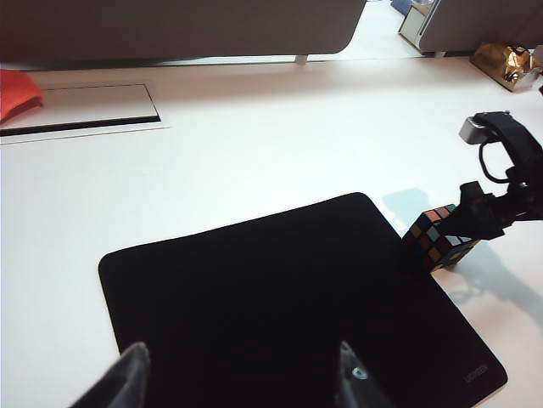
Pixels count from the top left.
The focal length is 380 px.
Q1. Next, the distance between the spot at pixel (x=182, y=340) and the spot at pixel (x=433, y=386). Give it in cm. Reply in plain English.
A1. About 25.6cm.

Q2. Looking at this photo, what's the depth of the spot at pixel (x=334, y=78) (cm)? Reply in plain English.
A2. 78.0cm, roughly.

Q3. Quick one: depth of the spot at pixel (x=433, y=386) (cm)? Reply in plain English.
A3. About 39.5cm.

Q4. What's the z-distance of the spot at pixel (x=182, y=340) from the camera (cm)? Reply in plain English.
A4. Close to 36.7cm.

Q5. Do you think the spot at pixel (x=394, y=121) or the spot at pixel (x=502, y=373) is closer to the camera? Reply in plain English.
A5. The spot at pixel (x=502, y=373) sits closer.

